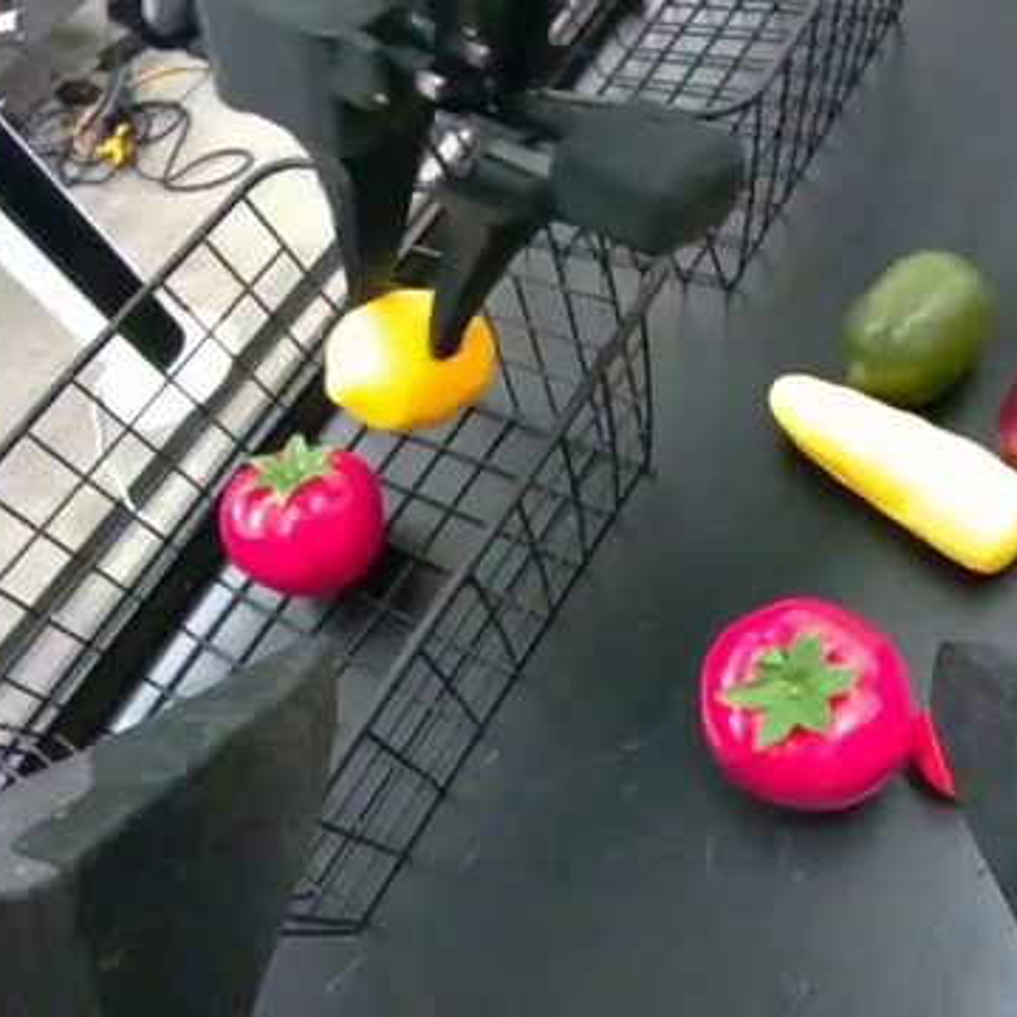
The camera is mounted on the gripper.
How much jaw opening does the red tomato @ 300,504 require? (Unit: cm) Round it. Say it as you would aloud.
seven centimetres
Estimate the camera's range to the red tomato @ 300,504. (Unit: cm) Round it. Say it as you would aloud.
thirty-nine centimetres
